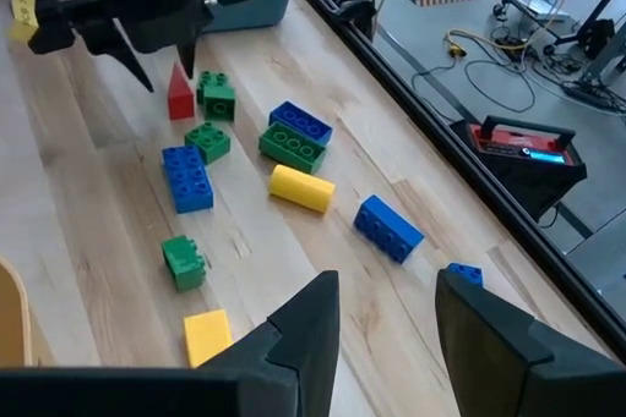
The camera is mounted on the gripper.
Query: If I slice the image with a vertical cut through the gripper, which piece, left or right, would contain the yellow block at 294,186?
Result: left
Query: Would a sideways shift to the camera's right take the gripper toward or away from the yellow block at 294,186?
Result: away from
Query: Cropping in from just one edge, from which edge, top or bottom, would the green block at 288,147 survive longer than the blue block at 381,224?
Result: bottom
